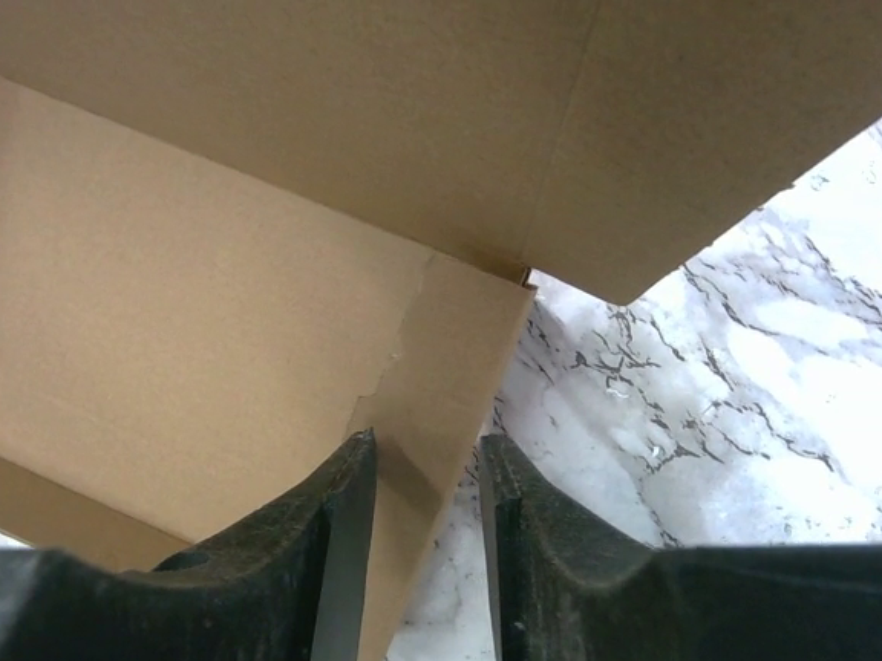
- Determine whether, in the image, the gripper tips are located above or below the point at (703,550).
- Above.
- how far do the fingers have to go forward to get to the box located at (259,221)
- 3.1 inches.
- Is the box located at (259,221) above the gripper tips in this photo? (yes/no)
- Yes.
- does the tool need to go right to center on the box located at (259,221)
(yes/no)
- No.
